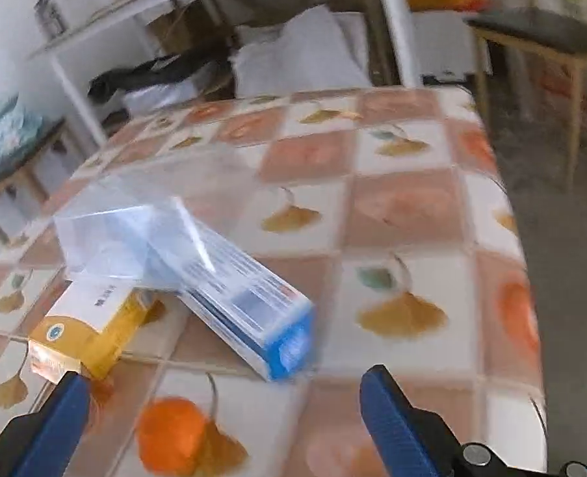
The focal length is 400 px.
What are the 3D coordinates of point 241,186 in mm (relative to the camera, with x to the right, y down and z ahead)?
(-51, -51, 392)

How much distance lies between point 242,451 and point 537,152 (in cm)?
128.3

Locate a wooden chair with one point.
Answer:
(556,37)

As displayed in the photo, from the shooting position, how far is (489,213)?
0.278 m

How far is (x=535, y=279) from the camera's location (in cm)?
76.6

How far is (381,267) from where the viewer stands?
0.855ft

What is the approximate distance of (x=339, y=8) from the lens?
141.7cm

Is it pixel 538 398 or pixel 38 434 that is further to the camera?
pixel 538 398

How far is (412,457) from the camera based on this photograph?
78 mm

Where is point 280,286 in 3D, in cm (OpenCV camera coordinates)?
(-0.6, 2.5, 20.3)

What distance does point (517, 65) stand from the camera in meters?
1.156

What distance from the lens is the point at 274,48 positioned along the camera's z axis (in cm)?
137.4

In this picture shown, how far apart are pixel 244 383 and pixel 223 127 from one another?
0.405 m

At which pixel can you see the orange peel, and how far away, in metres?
[178, 434], 0.176 metres

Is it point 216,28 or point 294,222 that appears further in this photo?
point 216,28

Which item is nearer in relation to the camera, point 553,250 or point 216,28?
point 553,250

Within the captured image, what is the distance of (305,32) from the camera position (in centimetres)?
138.2

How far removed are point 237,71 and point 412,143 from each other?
1.104 metres

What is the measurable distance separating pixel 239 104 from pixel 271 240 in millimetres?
357
